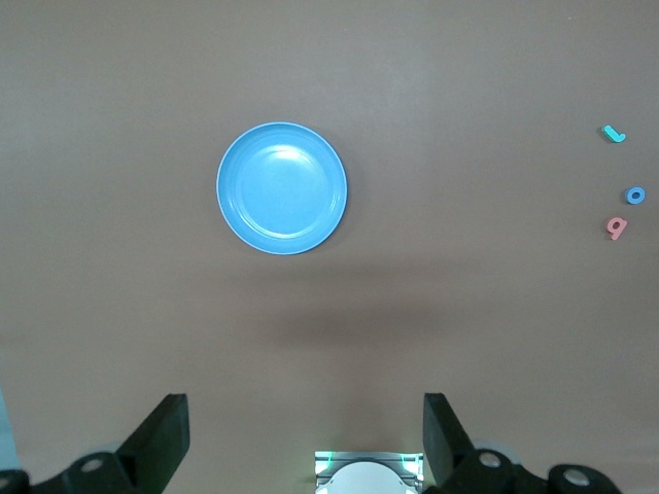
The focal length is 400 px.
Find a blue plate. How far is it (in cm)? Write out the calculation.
Location: (282, 184)
Endpoints: (282, 122), (282, 253)
Size in pixels = 253 − 122 = 131 px
True size ≈ 19.6 cm
Distance = focal length × true size / size in pixels = 400 × 19.6 / 131 = 59.8 cm
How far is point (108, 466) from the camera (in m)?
0.103
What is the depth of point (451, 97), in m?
0.578
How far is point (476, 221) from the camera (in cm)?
61.5
